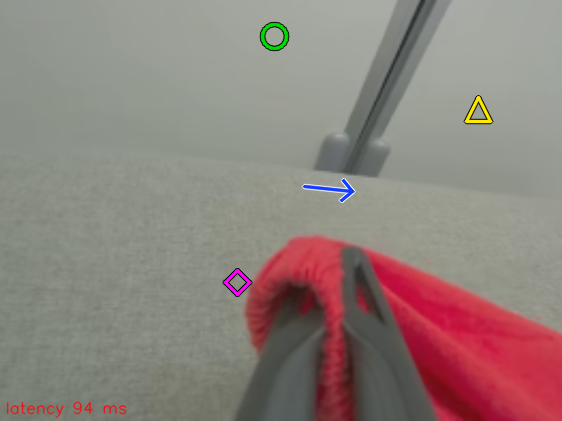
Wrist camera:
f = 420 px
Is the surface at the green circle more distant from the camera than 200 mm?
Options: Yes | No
Yes
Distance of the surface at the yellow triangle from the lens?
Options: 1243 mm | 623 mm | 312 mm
623 mm
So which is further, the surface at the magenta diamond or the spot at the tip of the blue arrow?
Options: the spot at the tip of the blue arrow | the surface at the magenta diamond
the spot at the tip of the blue arrow
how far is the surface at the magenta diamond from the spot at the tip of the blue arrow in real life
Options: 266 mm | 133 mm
133 mm
